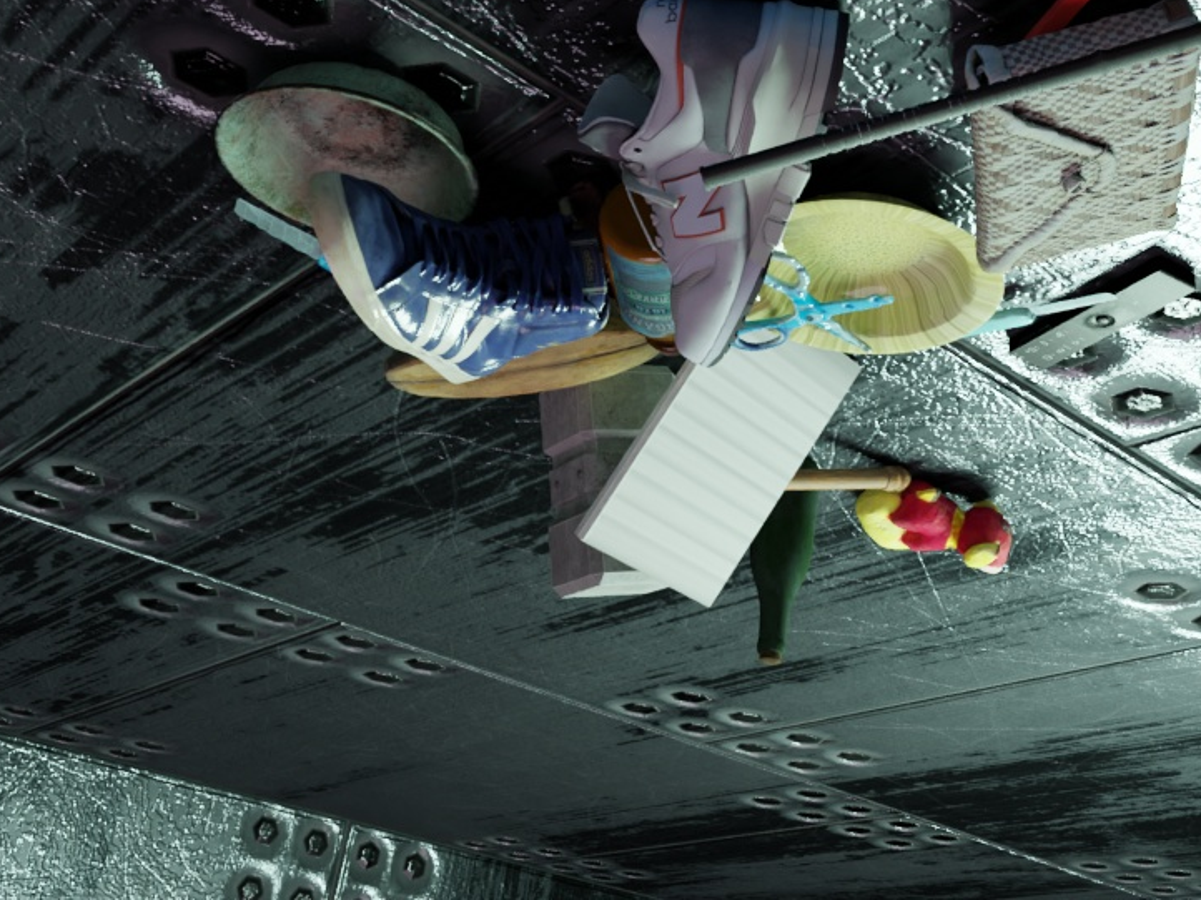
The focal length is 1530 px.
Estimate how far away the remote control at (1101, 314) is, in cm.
104.5
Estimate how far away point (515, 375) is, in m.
1.050
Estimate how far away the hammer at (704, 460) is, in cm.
120.8
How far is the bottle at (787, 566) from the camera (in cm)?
126.4
